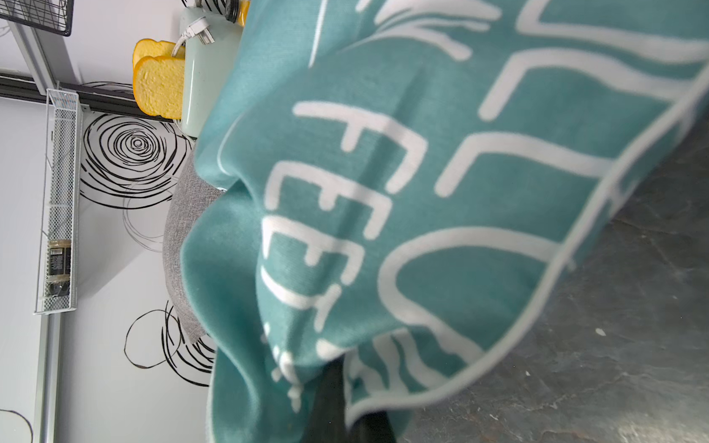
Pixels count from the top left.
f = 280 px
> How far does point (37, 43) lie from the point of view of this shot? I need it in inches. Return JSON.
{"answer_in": 21.4}
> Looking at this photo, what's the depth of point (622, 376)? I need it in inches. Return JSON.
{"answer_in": 6.8}
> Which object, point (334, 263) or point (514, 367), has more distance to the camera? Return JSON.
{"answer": "point (514, 367)"}
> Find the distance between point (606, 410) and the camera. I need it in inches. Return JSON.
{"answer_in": 7.1}
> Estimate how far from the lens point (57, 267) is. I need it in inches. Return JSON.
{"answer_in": 21.7}
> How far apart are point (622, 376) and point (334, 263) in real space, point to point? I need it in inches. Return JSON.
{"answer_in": 7.9}
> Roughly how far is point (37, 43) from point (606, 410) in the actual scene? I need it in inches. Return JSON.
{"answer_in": 38.4}
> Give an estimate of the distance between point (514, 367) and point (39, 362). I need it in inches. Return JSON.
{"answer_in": 33.1}
